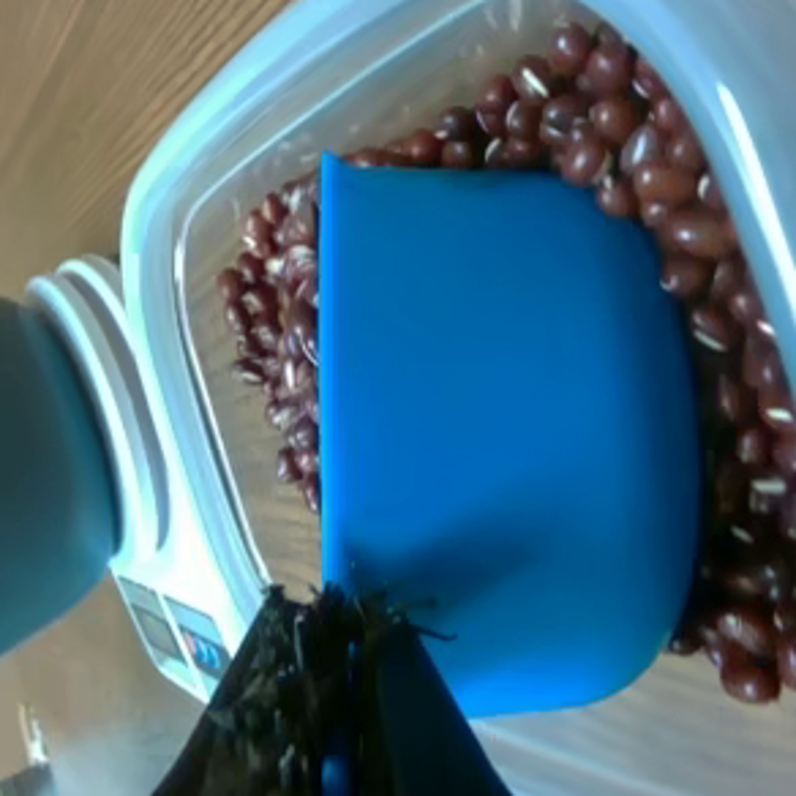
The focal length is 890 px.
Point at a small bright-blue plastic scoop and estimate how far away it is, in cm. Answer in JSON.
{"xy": [502, 372], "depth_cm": 10.4}
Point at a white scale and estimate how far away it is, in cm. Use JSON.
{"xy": [167, 571], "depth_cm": 39.5}
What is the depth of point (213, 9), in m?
0.283
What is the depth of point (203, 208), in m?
0.170
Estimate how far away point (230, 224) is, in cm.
17.7
